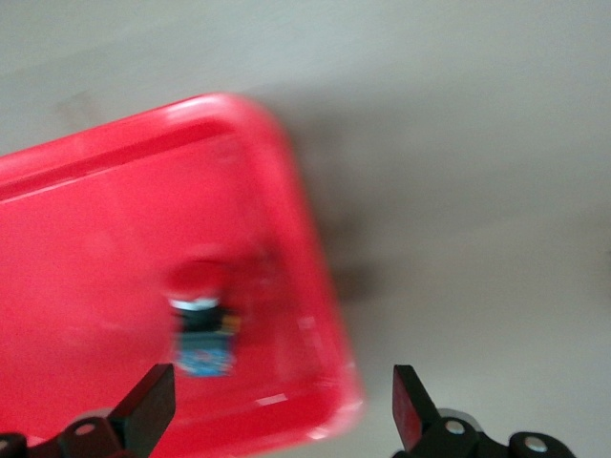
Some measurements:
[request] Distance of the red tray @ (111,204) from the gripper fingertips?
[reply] about 17.5 cm
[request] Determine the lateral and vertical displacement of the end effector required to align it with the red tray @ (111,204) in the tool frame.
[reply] 12.6 cm left, then 7.4 cm up
